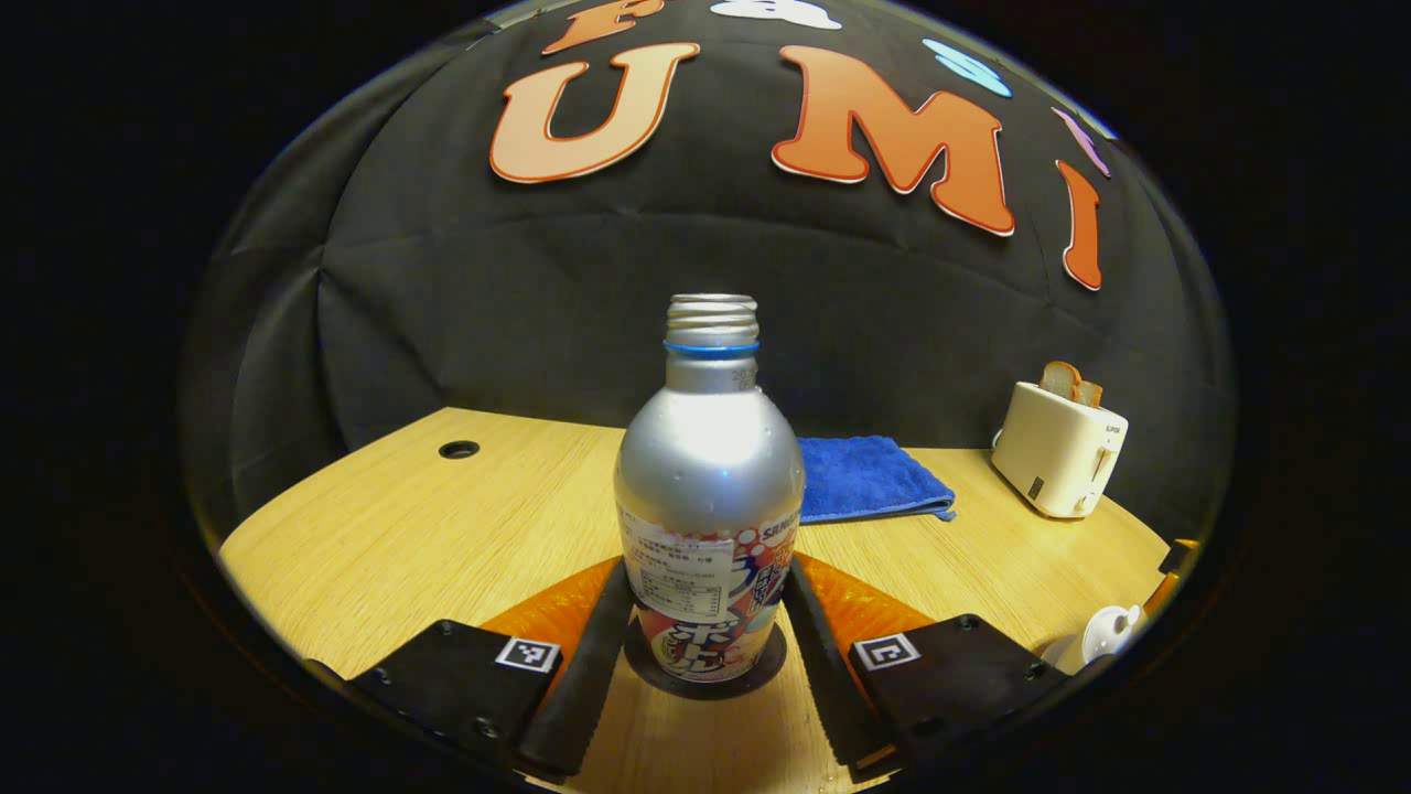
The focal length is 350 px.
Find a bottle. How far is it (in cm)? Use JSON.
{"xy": [708, 478], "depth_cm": 8.5}
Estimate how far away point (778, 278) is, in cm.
44.9
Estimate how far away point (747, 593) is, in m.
0.10
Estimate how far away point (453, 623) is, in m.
0.06
